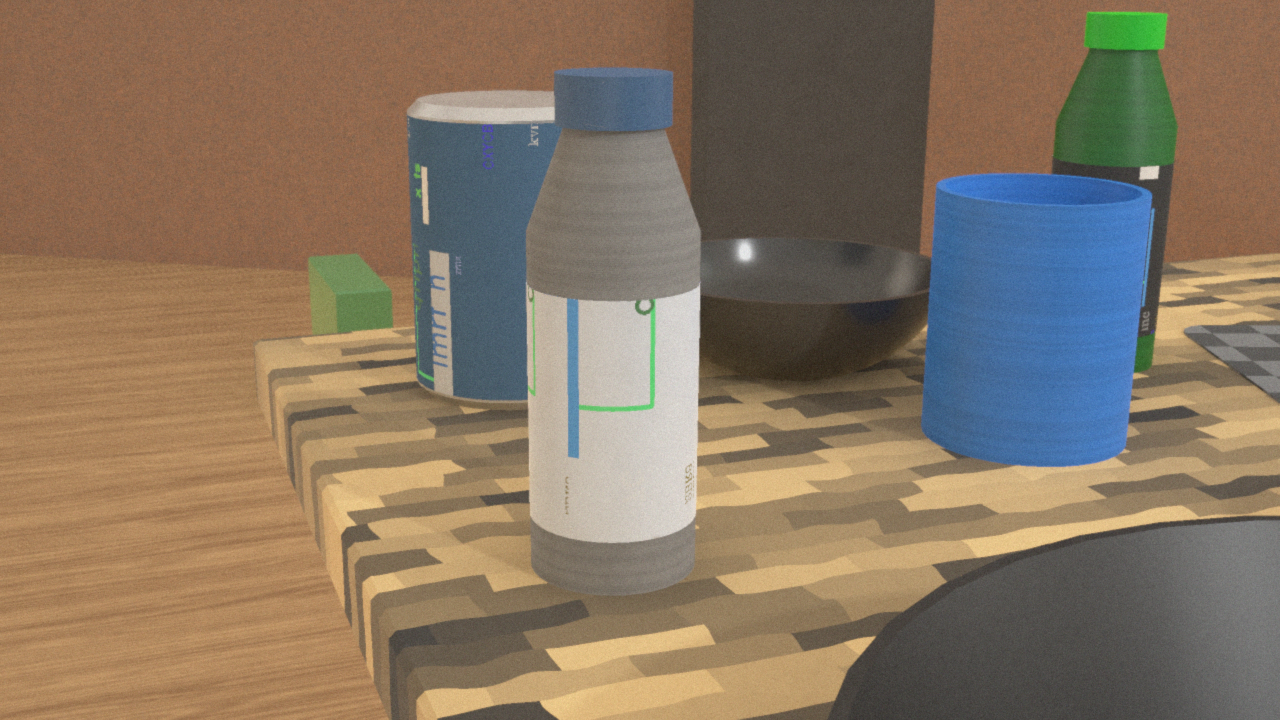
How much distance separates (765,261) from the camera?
0.639 meters

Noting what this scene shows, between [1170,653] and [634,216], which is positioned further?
[634,216]

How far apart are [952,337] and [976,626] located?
215 millimetres

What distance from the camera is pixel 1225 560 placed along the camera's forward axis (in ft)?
1.003

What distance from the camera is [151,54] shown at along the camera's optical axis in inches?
137.49

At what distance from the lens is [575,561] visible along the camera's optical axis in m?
0.375

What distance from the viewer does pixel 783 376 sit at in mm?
556

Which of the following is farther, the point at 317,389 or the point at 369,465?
the point at 317,389

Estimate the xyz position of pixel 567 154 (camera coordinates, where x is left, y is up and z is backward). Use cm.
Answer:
(1.8, 5.1, -35.7)

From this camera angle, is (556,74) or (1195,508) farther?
(1195,508)

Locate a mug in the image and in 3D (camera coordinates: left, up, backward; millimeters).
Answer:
[1034, 317], at (-126, 14, -459)

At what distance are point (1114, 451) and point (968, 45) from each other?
273.2cm

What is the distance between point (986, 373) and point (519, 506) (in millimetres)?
160

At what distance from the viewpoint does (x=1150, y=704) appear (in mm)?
293

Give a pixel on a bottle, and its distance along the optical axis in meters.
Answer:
(613, 342), 0.356 meters

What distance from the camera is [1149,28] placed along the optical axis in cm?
54.8

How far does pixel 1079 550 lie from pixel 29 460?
7.218ft

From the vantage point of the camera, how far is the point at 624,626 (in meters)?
0.358

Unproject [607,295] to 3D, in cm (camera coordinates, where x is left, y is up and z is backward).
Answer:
(0.8, 1.6, -35.3)
